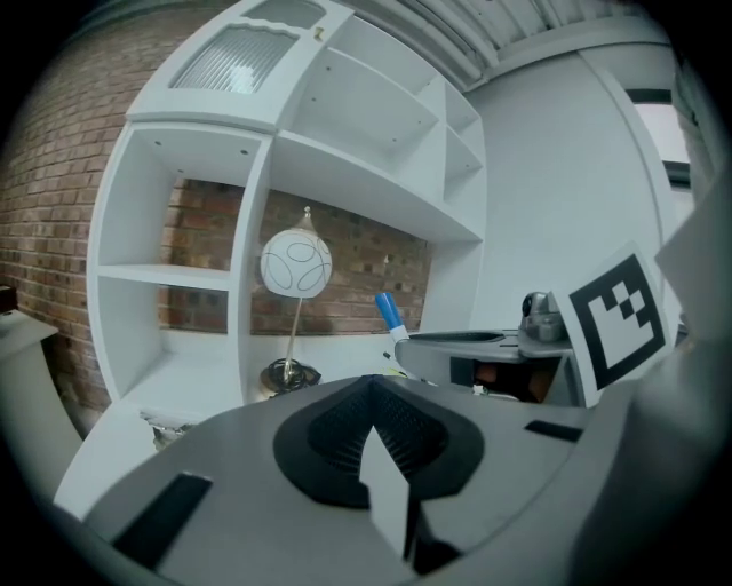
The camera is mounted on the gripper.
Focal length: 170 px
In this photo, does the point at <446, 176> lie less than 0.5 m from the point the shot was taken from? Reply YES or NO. NO
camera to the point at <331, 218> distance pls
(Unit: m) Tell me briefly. Estimated at 0.579 m.
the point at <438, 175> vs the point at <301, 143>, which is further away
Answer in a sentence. The point at <438, 175> is further.
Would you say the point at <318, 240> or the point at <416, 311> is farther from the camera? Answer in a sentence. The point at <416, 311> is the farther one.
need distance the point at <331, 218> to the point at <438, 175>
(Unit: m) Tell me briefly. Best guess: 0.374 m.
